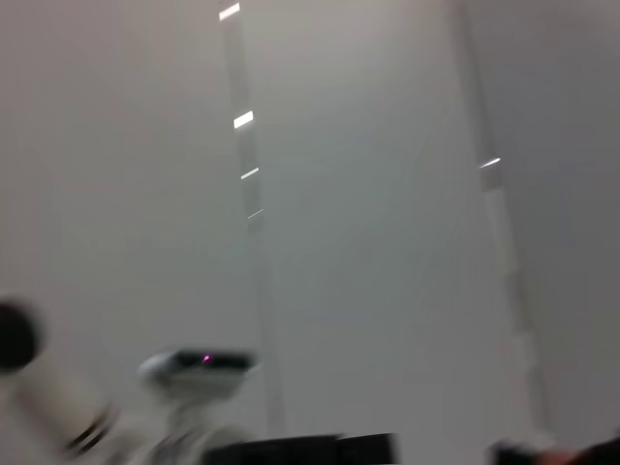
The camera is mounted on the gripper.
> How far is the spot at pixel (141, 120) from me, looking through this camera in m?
0.910 meters
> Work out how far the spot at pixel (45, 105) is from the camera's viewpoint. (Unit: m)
0.885 meters
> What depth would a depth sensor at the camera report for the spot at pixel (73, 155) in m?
0.879 meters
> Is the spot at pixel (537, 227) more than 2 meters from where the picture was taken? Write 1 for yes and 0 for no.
0
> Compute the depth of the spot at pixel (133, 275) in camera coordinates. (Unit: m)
0.863 meters
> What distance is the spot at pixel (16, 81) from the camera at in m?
0.883 meters
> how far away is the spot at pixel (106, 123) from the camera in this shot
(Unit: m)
0.899 meters
